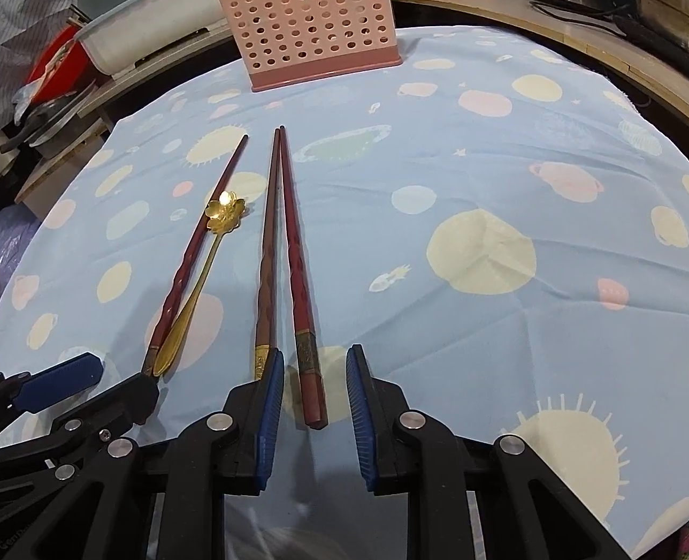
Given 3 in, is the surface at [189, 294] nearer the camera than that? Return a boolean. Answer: False
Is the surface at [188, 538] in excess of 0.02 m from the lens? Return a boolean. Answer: True
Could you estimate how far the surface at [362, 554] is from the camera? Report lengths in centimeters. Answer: It's 8.3 cm away.
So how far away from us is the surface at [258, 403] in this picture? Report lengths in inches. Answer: It's 3.4 in away.
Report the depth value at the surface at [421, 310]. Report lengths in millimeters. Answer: 136 mm.
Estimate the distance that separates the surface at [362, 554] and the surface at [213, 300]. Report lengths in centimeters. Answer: Close to 13.5 cm.
